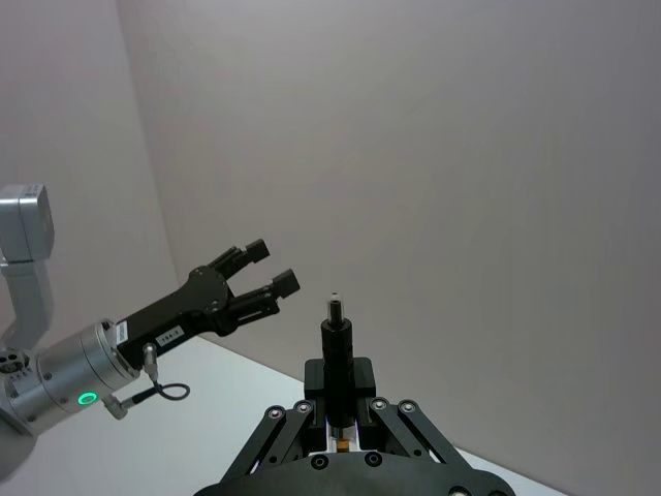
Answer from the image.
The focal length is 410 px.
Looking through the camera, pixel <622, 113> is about 31 centimetres away.
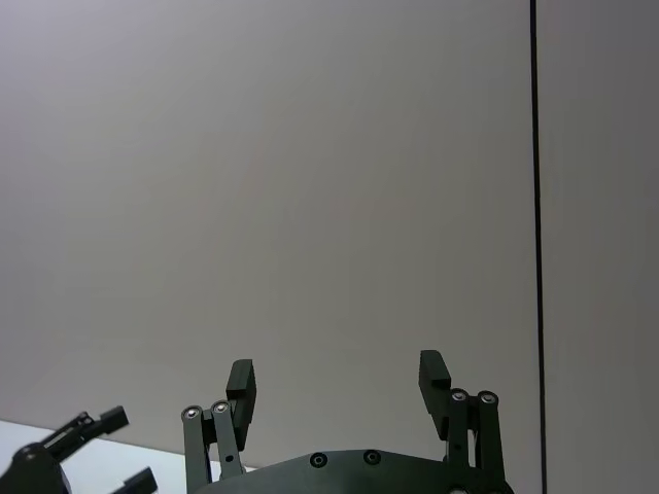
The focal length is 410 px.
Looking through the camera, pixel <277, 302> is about 45 centimetres away.
